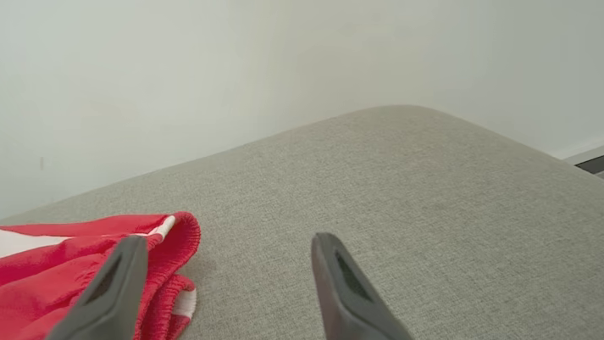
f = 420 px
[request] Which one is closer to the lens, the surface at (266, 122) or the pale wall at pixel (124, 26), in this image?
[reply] the pale wall at pixel (124, 26)
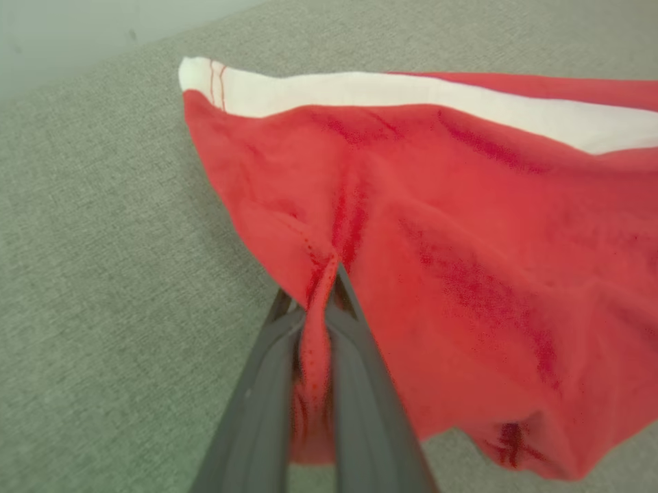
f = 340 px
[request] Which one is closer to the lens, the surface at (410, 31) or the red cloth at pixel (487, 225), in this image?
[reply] the red cloth at pixel (487, 225)
